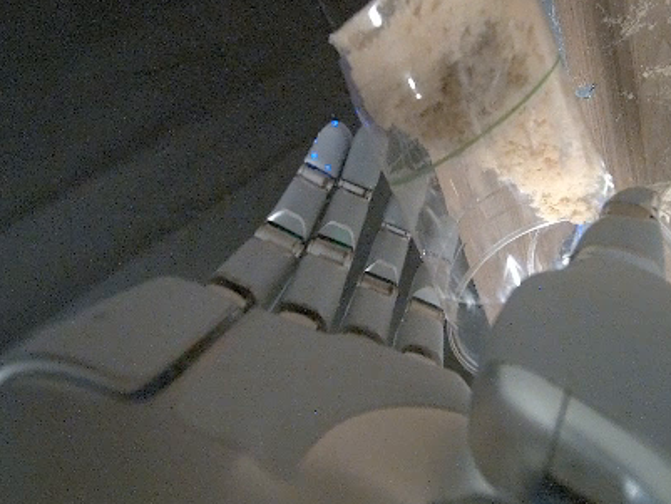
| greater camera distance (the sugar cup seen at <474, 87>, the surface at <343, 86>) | The surface at <343, 86>. |
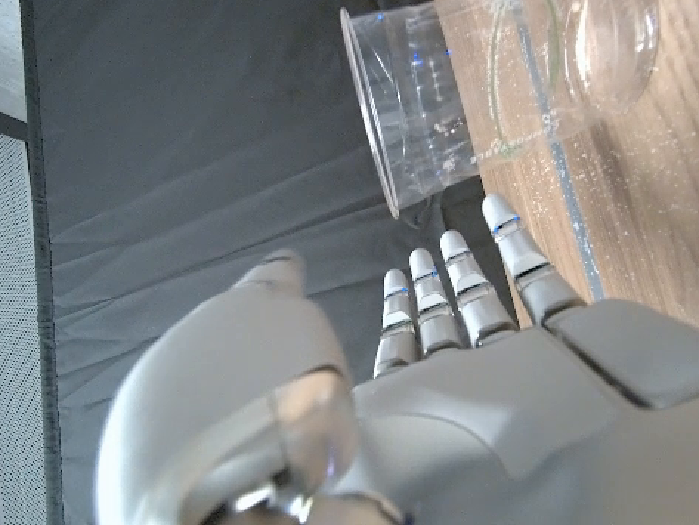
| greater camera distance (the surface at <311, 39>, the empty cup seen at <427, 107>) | The surface at <311, 39>. |
